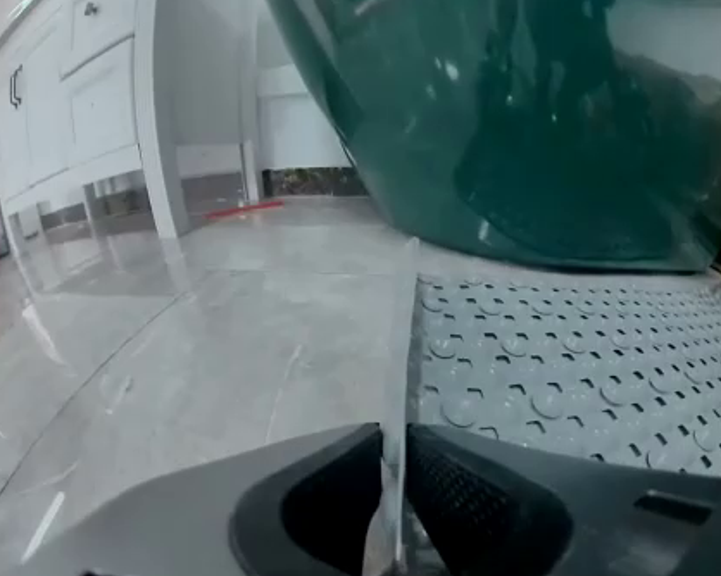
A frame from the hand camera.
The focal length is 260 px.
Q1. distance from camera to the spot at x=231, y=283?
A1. 289 millimetres

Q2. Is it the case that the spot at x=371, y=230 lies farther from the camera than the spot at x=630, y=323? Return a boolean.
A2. True

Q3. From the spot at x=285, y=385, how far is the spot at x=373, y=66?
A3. 331 millimetres

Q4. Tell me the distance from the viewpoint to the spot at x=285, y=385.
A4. 159 millimetres

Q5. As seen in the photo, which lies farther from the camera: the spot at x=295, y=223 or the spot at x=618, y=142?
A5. The spot at x=295, y=223

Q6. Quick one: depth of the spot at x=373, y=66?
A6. 248 millimetres

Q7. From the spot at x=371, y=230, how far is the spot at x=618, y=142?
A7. 374 millimetres

